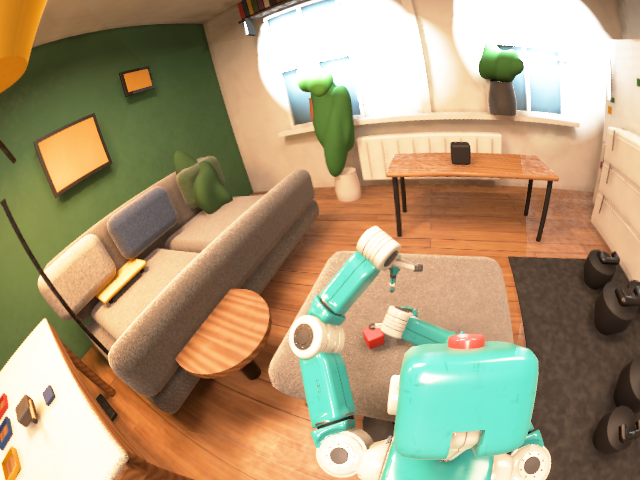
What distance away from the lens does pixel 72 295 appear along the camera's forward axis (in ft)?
3.73

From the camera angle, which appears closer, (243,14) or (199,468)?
(199,468)

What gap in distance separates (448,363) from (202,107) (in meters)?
3.61

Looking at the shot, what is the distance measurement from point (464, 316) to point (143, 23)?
373.7 cm

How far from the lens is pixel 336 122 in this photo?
2395 millimetres

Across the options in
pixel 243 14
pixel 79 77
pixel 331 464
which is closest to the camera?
pixel 331 464

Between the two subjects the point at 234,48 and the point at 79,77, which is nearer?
the point at 79,77

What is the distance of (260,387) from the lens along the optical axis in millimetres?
1254

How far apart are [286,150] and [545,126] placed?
3201 mm

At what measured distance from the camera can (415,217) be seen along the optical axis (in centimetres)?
234.1

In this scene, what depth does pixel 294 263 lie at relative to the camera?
7.092ft

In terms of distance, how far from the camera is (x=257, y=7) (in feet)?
6.69

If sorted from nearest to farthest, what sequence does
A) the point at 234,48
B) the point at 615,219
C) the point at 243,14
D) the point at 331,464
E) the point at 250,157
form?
the point at 331,464 < the point at 615,219 < the point at 243,14 < the point at 234,48 < the point at 250,157

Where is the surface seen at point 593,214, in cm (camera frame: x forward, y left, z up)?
(148.3, -254.1, 23.7)

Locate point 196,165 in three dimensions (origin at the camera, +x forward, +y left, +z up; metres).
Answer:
(2.155, 1.128, 0.680)

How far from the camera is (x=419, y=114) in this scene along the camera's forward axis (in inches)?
92.96

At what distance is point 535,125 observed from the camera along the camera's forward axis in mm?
1948

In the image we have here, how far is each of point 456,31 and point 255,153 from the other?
2990 millimetres

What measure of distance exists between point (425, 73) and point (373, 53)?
1.919ft

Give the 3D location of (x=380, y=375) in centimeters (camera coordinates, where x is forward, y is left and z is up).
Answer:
(63.5, -16.4, -36.7)

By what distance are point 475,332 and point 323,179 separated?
2.97m

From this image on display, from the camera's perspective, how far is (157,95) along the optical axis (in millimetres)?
2232

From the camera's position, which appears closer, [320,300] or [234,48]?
[320,300]
